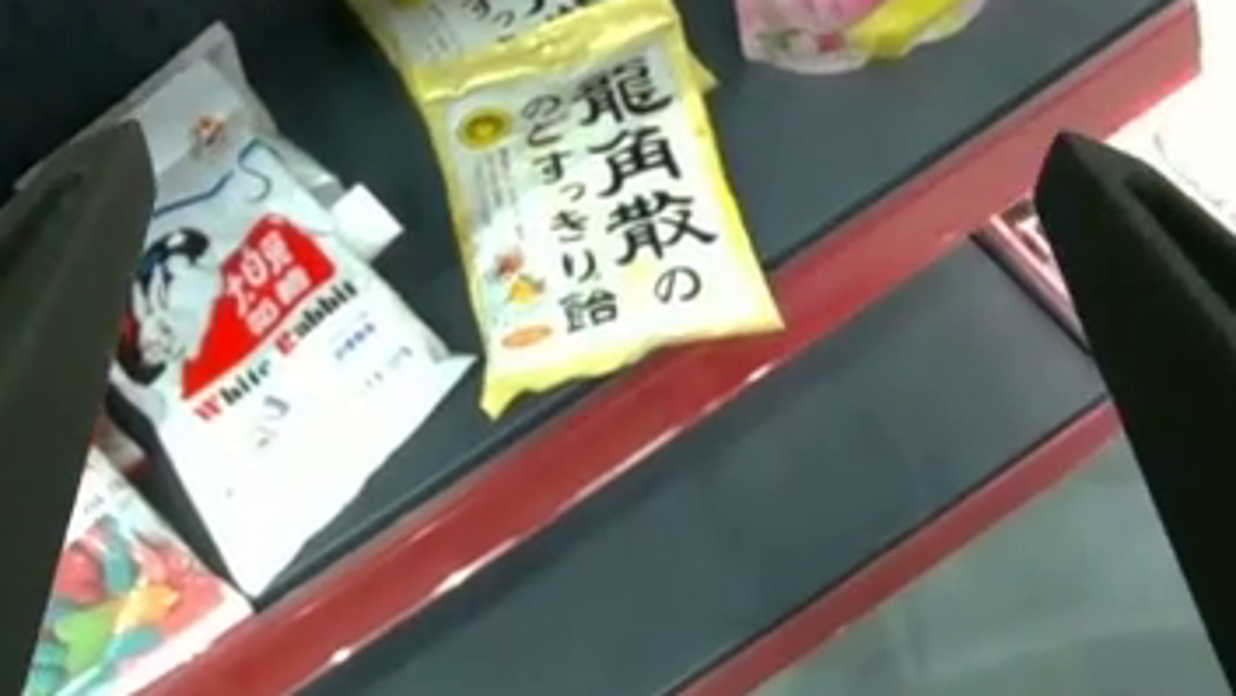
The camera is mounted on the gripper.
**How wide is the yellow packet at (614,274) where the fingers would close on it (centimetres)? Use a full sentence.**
For the yellow packet at (614,274), the width is 11.9 cm.

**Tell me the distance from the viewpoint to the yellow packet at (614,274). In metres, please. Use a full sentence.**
The camera is separated from the yellow packet at (614,274) by 0.499 m.

